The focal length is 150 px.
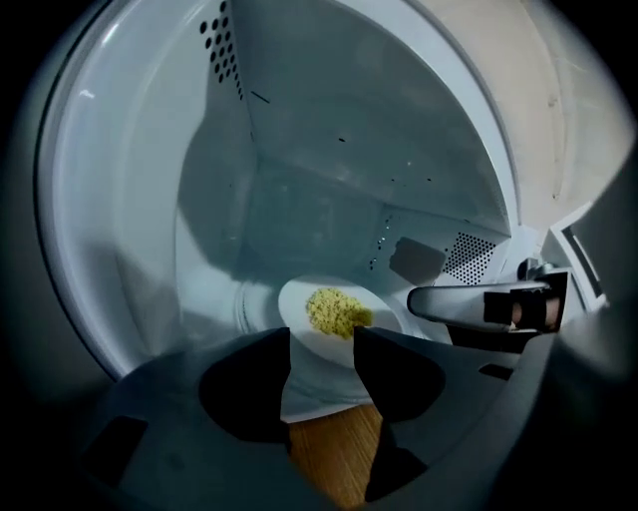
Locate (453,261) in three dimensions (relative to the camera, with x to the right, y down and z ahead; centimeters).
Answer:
(19.0, 1.0, 17.7)

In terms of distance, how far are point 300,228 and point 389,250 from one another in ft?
0.614

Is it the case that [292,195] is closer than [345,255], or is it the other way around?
[292,195]

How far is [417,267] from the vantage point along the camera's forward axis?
23.3 centimetres

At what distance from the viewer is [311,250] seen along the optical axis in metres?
0.312

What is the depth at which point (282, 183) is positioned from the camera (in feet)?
0.800

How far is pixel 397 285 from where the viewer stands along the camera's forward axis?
26.5cm

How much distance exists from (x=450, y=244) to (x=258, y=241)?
31.8 cm

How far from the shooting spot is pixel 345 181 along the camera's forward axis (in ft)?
0.838

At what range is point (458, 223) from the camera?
0.572 ft

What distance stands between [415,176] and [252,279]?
258 mm

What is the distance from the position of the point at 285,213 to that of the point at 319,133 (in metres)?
0.153

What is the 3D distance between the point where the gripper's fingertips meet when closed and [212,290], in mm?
126

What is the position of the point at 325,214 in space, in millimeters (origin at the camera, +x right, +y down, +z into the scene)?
(8, -81, 294)

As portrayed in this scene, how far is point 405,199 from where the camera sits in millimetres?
239

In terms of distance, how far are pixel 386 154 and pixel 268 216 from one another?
0.681 feet

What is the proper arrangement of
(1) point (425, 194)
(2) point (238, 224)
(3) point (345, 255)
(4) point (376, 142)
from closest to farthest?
(4) point (376, 142) → (1) point (425, 194) → (2) point (238, 224) → (3) point (345, 255)

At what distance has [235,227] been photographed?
0.698 feet

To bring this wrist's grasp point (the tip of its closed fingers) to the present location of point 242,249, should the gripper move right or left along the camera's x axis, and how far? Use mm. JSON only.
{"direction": "left", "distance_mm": 144}

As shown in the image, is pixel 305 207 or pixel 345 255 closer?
pixel 305 207

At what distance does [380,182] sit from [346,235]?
13.4cm

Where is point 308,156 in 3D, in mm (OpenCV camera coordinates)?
(-19, -143, 196)

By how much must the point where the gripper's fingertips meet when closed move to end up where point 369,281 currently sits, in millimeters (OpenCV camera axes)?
(100, 8, 218)

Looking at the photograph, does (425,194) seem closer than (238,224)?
Yes

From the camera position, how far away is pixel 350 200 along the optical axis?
0.973ft

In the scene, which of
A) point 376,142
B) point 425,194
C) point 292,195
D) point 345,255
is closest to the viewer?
point 376,142
